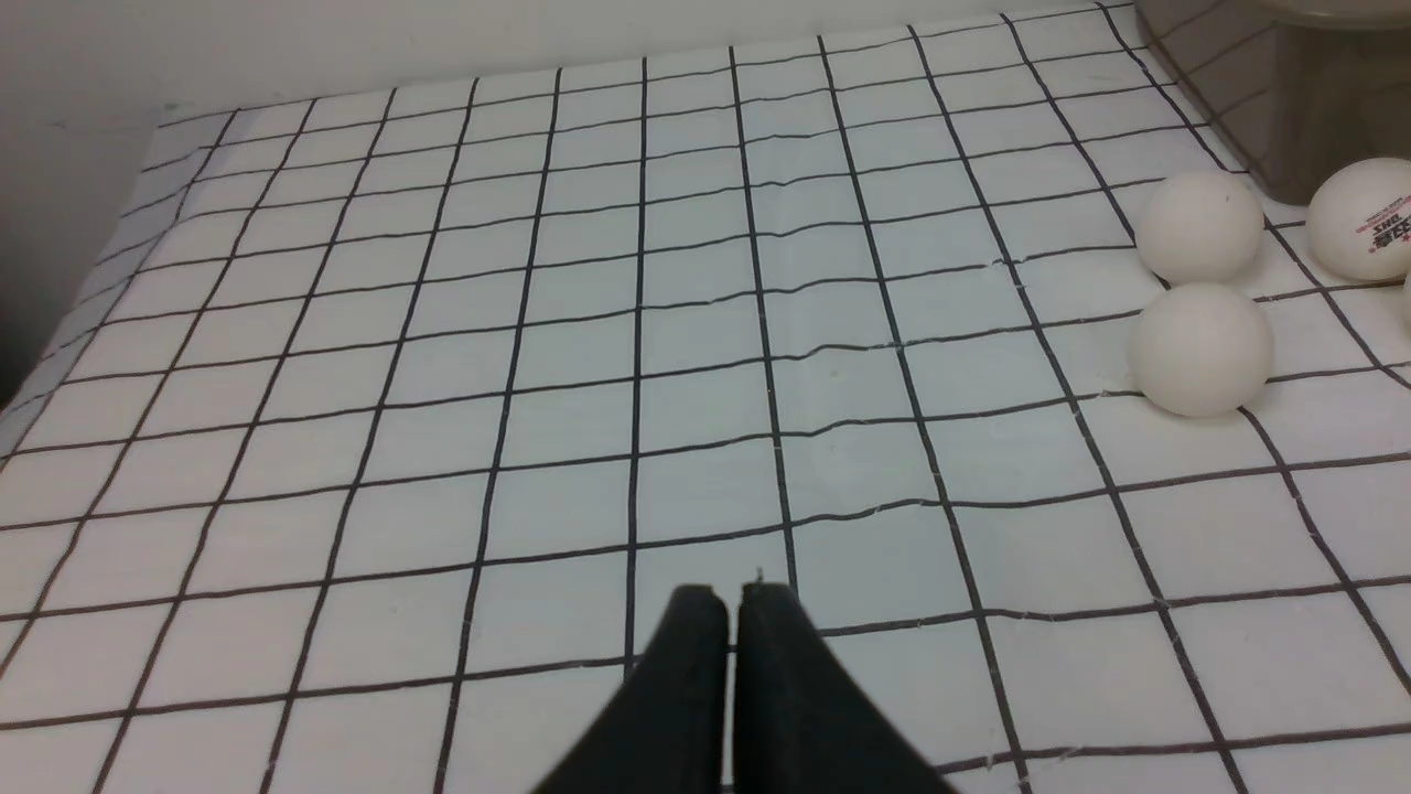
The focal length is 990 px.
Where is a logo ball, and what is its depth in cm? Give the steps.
Location: (1368, 220)
Opposite edges: (1358, 162), (1358, 282)
Size in pixels = 282 - 162 = 120 px
True size ≈ 3.7 cm
Distance from the camera = focal length · true size / size in pixels = 990 · 3.7 / 120 = 30.5 cm
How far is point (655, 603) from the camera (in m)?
0.27
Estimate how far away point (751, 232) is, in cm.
39.0
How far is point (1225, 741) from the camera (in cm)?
22.1
